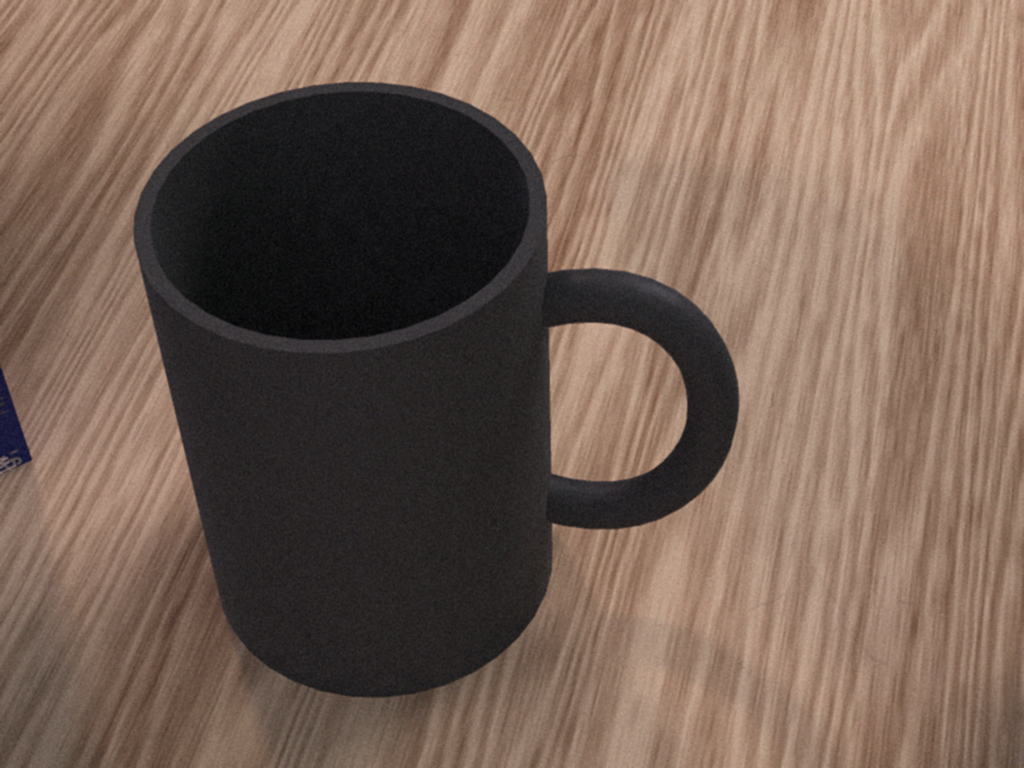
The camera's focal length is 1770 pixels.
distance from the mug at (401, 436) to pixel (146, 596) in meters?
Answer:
roughly 0.10 m
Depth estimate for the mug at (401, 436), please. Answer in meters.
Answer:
roughly 0.31 m
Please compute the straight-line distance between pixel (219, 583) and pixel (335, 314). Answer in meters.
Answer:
roughly 0.06 m
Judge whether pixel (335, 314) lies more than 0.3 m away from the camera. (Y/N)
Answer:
Y
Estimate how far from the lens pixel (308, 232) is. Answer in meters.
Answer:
roughly 0.36 m
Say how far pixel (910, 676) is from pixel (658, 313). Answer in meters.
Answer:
roughly 0.10 m
